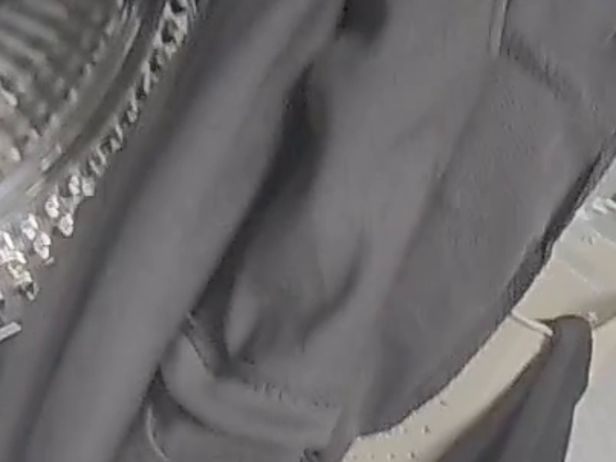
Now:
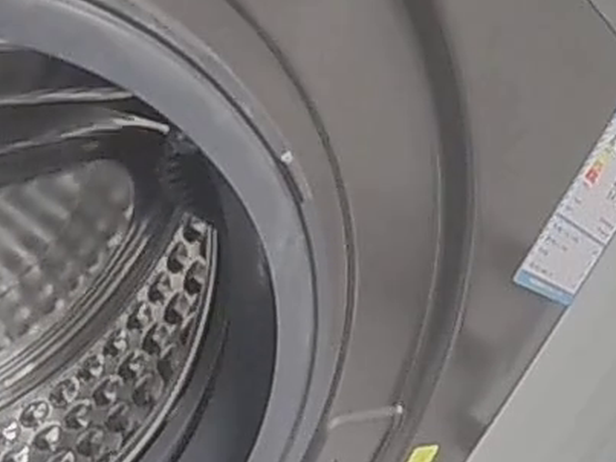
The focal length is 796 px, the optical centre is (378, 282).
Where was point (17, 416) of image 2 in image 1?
[55, 193]
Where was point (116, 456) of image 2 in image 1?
hidden
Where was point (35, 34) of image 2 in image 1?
out of view
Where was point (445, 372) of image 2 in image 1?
hidden
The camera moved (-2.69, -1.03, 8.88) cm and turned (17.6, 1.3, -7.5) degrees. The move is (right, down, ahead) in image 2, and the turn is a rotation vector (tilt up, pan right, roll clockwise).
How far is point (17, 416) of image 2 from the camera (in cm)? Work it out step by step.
Same point in image 1: (55, 193)
Lens distortion: too large to triangulate
Depth ≈ 44.0 cm
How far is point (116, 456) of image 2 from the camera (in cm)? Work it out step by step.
Same point in image 1: hidden, so can't triangulate
Depth ≈ 38.4 cm
